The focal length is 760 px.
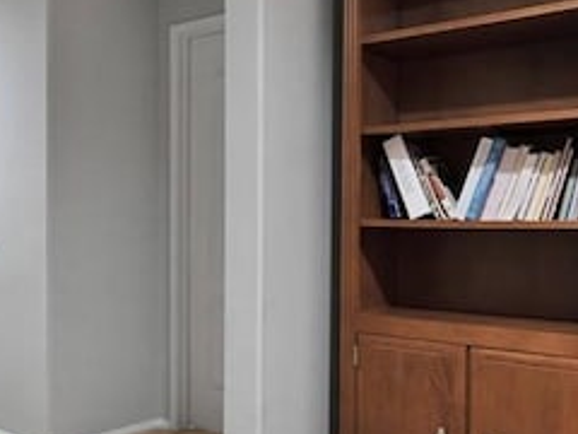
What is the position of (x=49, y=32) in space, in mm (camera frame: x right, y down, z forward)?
(-1087, -828, 3362)

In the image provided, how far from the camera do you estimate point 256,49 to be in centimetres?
260

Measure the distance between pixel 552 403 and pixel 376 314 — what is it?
0.61 m

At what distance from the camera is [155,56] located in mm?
3875

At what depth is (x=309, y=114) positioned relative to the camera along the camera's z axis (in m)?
2.83

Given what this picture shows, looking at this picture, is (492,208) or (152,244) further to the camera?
(152,244)

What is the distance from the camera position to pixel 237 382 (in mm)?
2635

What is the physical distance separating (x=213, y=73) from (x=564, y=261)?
1.89m

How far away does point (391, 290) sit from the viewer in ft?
9.63

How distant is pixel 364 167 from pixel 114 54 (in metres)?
1.60

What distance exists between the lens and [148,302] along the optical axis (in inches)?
150

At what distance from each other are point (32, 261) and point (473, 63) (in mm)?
2059

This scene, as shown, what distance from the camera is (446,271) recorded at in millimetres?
2898

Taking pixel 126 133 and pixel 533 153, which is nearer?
pixel 533 153

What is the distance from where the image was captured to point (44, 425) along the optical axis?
3330 millimetres

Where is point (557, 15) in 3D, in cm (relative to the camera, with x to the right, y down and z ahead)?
(78, -59, 241)

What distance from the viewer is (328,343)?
2961 millimetres

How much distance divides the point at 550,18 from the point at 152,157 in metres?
2.06

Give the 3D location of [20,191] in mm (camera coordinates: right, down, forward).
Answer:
(-1270, -119, 3468)

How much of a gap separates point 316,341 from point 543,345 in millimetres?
857
